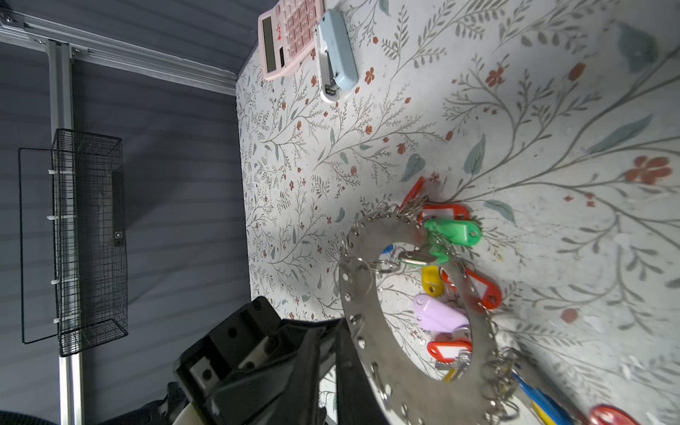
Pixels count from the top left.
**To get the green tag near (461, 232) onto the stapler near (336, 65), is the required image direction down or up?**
Up

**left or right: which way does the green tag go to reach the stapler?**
Left

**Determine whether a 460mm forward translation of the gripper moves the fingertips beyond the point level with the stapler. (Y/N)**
Y

